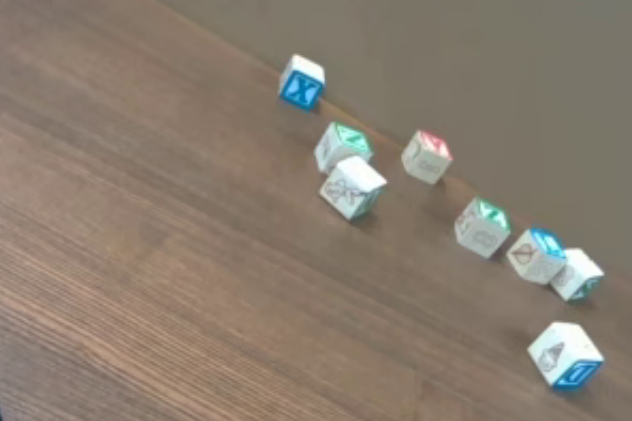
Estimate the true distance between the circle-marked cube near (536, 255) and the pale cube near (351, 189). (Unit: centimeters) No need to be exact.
~17 centimeters
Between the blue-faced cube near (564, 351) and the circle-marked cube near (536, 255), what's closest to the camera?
I'd say the blue-faced cube.
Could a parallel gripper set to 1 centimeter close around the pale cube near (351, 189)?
No.
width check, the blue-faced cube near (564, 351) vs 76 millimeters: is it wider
No.
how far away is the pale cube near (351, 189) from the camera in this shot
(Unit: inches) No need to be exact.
The camera is 19 inches from the pale cube near (351, 189).
